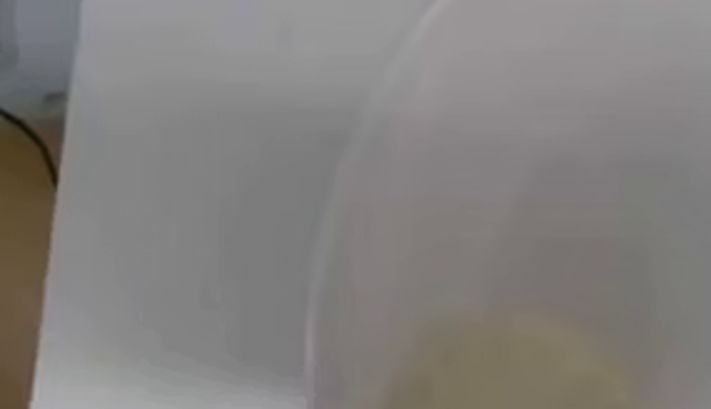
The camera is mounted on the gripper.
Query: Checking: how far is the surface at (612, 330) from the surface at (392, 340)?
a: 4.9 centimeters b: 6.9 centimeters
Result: b
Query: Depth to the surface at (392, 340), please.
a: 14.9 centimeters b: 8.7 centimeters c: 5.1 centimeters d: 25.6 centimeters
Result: d
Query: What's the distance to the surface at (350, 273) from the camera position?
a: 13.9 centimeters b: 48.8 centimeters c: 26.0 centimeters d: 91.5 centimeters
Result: c
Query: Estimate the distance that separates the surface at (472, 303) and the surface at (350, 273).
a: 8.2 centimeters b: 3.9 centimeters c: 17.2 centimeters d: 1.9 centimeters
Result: b
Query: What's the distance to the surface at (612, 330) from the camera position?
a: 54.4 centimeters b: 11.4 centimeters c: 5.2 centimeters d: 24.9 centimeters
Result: d
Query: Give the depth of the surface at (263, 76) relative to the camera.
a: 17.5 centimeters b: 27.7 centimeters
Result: b
